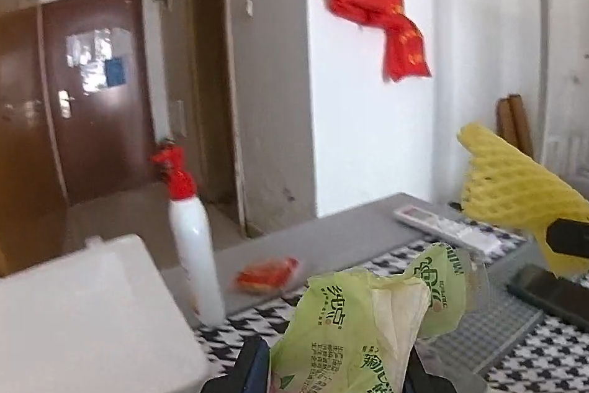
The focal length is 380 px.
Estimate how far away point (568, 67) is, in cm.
180.0
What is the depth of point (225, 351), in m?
0.382
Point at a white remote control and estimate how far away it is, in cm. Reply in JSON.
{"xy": [442, 221], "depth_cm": 59.8}
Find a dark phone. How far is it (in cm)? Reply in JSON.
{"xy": [566, 305], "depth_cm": 39.2}
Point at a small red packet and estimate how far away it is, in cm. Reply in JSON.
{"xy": [266, 274], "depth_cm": 47.5}
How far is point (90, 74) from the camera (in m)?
2.804
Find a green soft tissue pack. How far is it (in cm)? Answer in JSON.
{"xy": [342, 385], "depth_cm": 9.3}
